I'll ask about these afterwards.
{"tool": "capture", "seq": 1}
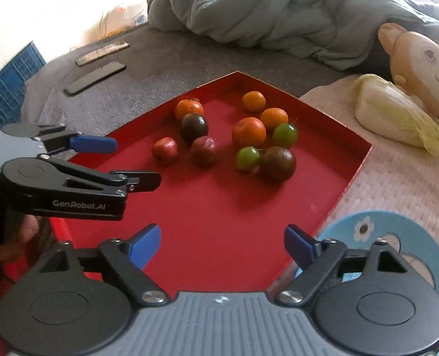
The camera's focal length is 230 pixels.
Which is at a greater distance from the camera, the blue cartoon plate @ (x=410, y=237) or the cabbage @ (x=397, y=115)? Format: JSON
{"result": "cabbage"}

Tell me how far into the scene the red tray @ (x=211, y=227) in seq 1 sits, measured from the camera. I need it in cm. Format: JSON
{"result_cm": 22.1}

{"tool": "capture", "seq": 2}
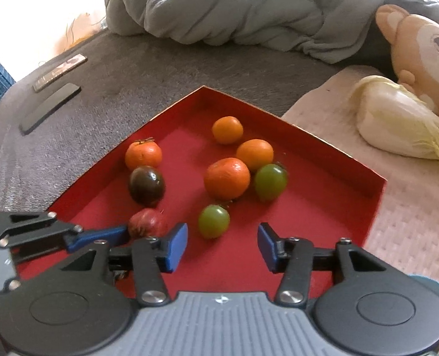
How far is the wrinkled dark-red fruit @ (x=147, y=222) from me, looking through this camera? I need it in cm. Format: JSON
{"result_cm": 17.2}

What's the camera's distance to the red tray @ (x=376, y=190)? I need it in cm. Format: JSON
{"result_cm": 18.9}

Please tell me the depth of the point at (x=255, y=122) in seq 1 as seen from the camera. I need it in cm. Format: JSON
{"result_cm": 26.2}

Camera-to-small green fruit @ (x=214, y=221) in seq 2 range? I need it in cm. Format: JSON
{"result_cm": 18.3}

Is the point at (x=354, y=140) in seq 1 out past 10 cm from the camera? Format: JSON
{"result": true}

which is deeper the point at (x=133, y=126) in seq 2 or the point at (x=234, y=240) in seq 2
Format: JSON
{"result": "point at (x=133, y=126) in seq 2"}

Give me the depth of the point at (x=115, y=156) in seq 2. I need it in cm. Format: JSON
{"result_cm": 22.7}

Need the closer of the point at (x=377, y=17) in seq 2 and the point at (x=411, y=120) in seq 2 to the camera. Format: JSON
{"result": "point at (x=411, y=120) in seq 2"}

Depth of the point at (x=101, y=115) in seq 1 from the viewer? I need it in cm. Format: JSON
{"result_cm": 34.4}

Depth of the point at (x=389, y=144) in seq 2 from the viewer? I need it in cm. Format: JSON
{"result_cm": 22.1}

